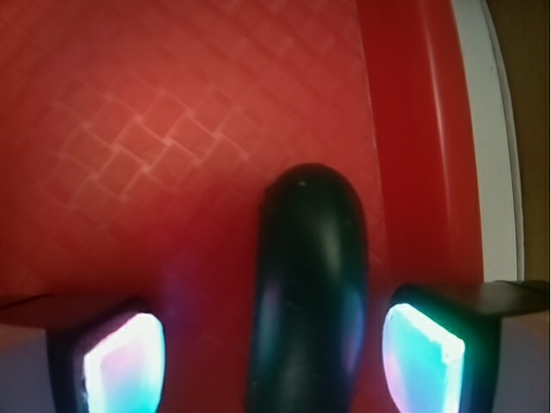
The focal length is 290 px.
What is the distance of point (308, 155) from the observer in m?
0.090

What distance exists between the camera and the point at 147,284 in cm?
8.2

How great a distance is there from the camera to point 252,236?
0.289 feet

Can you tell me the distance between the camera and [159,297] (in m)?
0.083
